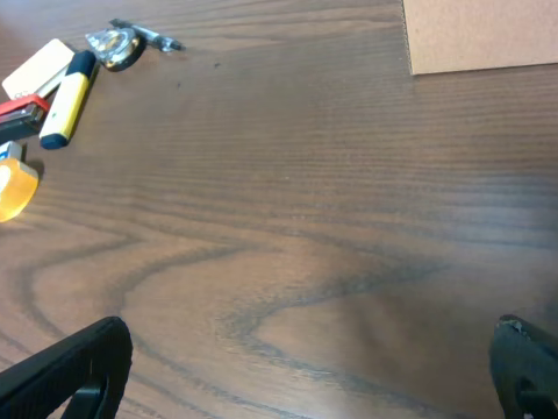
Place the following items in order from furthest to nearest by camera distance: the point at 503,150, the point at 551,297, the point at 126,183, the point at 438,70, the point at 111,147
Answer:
the point at 111,147
the point at 126,183
the point at 438,70
the point at 503,150
the point at 551,297

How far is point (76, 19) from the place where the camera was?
1.598 feet

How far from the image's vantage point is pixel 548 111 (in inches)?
7.57

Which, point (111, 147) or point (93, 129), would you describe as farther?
point (93, 129)

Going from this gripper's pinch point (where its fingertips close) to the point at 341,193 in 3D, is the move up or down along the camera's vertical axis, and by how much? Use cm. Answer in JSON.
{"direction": "up", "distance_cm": 4.4}

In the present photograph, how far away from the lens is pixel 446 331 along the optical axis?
0.17 m

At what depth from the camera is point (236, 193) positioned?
251mm

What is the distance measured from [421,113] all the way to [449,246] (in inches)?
3.43

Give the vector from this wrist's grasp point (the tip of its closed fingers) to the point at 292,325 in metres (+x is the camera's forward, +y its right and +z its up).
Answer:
(0.100, 0.001, -0.025)

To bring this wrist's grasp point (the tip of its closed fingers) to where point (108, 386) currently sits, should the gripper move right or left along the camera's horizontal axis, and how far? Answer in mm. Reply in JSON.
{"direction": "left", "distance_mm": 46}

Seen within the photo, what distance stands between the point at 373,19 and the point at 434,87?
88mm

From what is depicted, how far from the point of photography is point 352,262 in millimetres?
197

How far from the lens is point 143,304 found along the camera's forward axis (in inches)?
9.39

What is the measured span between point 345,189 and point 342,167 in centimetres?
1.6

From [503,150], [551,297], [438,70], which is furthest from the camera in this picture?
[438,70]

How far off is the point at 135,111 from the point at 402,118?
233 millimetres

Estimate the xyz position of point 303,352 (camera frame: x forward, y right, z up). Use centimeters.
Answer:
(18.6, 1.3, -7.0)

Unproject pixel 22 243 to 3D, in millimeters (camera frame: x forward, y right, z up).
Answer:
(314, -204, -27)

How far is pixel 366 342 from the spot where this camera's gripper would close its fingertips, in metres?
0.09

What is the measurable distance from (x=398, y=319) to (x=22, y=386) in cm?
15.0

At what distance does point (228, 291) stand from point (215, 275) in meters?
0.01

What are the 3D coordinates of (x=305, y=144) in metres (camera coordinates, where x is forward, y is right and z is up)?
(0.247, 0.018, 0.042)

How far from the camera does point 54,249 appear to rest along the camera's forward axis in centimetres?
29.6

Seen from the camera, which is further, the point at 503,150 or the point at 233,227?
the point at 233,227

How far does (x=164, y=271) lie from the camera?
244 mm

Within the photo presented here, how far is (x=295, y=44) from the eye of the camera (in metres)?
0.30
